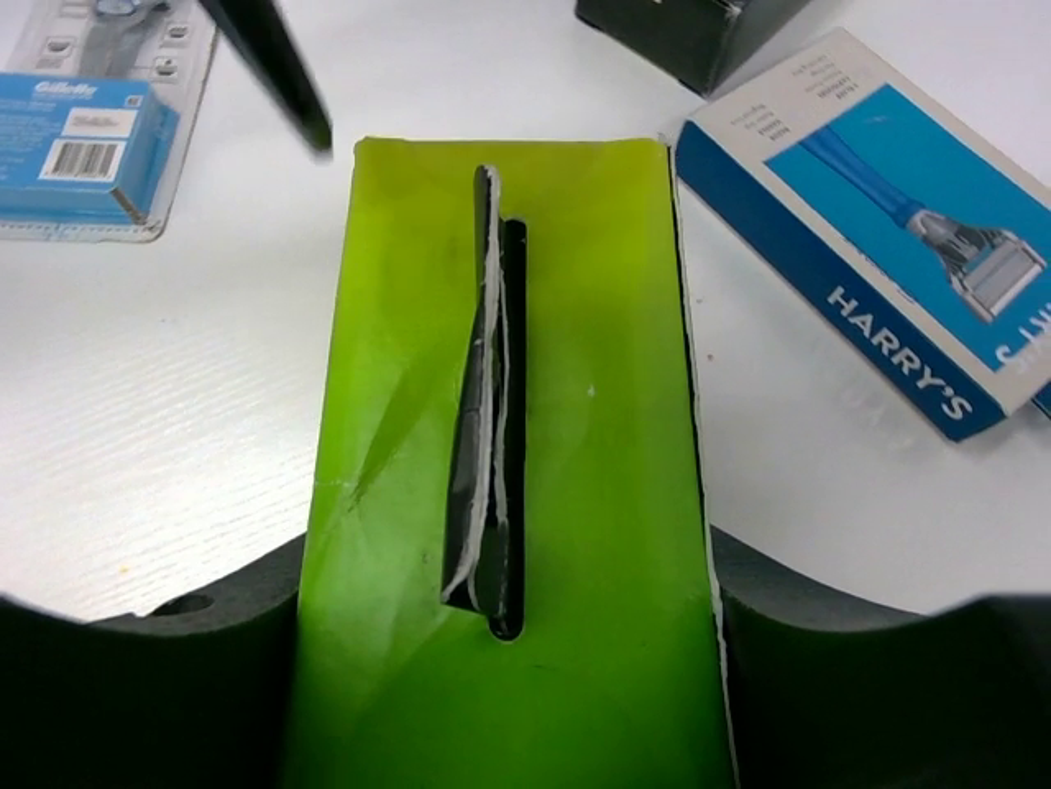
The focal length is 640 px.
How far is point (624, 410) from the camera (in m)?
0.082
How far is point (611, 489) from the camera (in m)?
0.078
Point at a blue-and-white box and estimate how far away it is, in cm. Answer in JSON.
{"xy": [907, 229], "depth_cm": 28.3}
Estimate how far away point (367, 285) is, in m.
0.090
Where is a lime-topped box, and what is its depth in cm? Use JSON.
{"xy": [603, 697], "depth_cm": 6.9}
